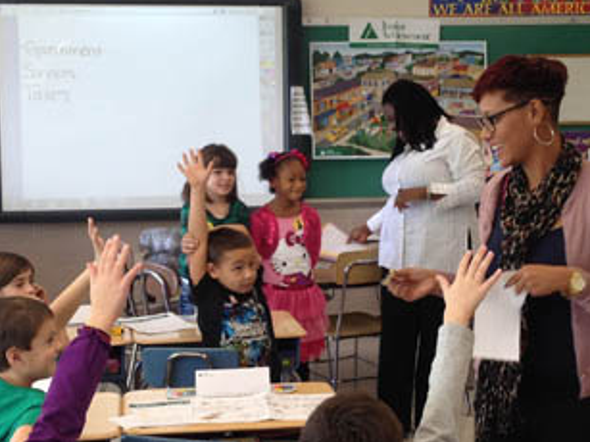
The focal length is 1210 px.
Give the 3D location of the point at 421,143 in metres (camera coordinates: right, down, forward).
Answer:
(0.52, -0.32, 4.92)

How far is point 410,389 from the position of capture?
194 inches

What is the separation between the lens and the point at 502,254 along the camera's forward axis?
8.18ft

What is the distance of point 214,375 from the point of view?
3492 millimetres

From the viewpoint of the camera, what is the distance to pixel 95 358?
2.05 meters

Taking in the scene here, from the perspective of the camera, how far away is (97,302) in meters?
2.02

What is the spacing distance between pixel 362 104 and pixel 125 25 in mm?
1426

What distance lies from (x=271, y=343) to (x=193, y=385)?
1.02ft

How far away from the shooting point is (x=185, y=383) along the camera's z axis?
397cm

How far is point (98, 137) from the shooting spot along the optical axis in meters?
6.93

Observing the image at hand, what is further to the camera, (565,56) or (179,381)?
(565,56)

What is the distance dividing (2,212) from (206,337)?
3111 millimetres

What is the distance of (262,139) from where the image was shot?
704cm

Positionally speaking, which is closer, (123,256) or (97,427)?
(123,256)

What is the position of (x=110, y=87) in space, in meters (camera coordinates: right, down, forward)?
(-1.04, -0.75, 6.90)

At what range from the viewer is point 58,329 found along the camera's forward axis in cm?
302

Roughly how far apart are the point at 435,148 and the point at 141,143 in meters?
2.52

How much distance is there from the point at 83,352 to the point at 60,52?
4.98 meters

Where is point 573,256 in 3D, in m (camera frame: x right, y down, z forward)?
(0.57, 0.07, 2.44)

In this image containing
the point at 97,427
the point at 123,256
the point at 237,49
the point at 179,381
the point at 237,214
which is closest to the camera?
the point at 123,256

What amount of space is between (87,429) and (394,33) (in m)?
4.30

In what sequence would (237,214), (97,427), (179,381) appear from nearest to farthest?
(97,427), (179,381), (237,214)

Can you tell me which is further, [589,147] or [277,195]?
[589,147]
